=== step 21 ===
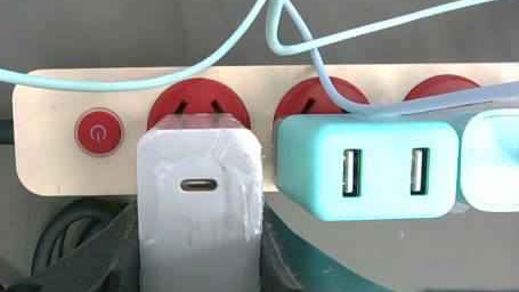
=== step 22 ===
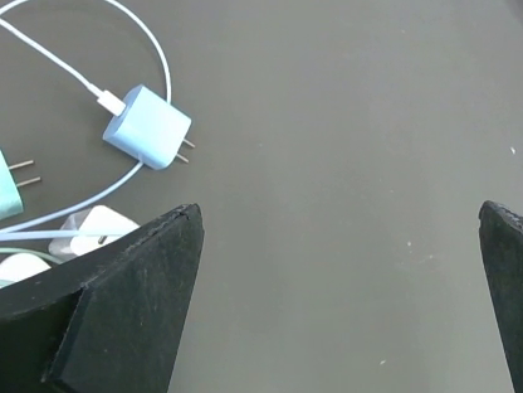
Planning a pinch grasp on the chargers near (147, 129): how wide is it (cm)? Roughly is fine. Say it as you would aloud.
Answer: Four centimetres.
